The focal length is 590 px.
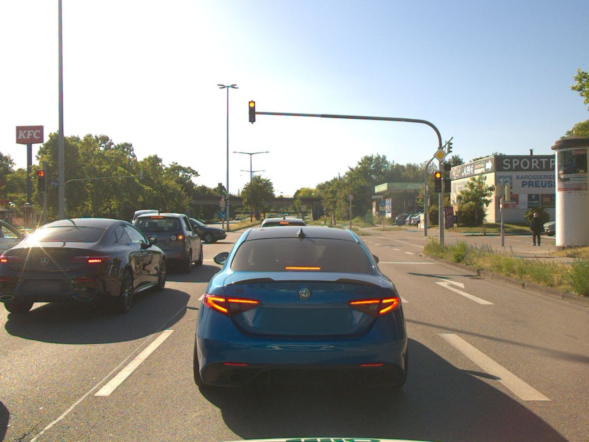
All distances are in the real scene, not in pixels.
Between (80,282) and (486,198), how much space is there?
49.4 m

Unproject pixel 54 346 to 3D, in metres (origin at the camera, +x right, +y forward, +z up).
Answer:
(-2.86, 7.12, -1.42)

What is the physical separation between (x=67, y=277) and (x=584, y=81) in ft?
78.4

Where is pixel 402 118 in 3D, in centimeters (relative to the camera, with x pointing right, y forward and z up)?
(453, 2474, 406)

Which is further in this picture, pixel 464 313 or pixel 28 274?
pixel 464 313

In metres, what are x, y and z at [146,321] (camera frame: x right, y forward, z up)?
(-2.17, 8.74, -1.40)

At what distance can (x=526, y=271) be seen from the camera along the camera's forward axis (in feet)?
47.8

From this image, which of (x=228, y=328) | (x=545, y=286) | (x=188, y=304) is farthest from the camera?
(x=545, y=286)

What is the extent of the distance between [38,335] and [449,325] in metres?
5.65

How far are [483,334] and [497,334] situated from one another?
0.18 metres

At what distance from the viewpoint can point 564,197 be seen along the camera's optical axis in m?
22.6

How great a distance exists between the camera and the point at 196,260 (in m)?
17.3

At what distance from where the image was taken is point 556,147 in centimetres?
2284

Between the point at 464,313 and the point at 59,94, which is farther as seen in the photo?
the point at 59,94

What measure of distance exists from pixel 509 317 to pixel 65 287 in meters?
6.74

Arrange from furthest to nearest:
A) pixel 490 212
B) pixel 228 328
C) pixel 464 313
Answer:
pixel 490 212 > pixel 464 313 > pixel 228 328

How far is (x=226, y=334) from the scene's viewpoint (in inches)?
180

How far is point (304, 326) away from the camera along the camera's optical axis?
4565 millimetres

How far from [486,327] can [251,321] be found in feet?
17.4

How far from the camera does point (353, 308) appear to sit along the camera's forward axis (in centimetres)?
465

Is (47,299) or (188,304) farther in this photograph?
(188,304)

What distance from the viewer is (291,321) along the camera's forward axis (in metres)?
4.52

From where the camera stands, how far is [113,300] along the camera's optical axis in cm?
908
